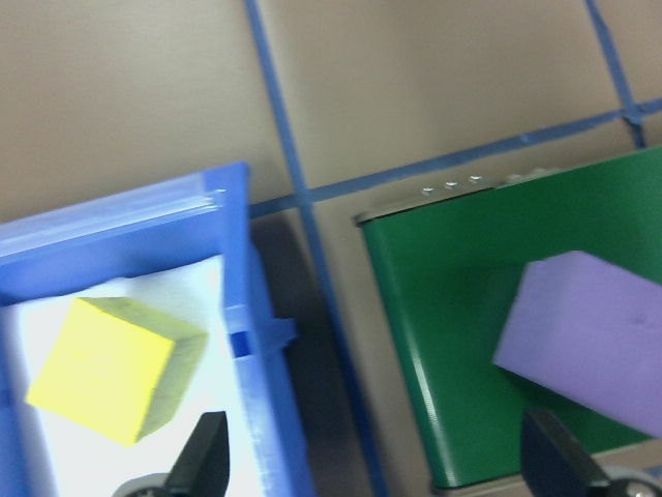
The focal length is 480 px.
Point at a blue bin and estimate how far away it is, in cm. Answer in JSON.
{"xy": [187, 220], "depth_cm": 28.0}
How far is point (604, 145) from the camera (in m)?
0.336
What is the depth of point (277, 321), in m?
0.297
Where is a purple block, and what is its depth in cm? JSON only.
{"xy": [582, 335], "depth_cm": 21.4}
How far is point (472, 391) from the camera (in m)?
0.254
